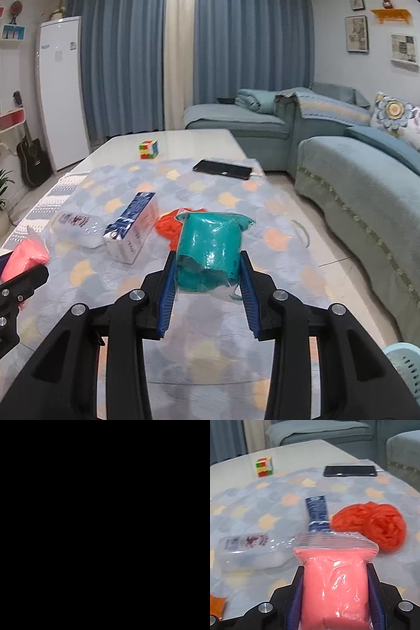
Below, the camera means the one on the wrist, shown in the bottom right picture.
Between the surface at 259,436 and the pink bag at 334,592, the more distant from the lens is the surface at 259,436.
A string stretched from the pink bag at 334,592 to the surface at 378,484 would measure 463 millimeters.
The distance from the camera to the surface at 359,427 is 1264 millimeters.
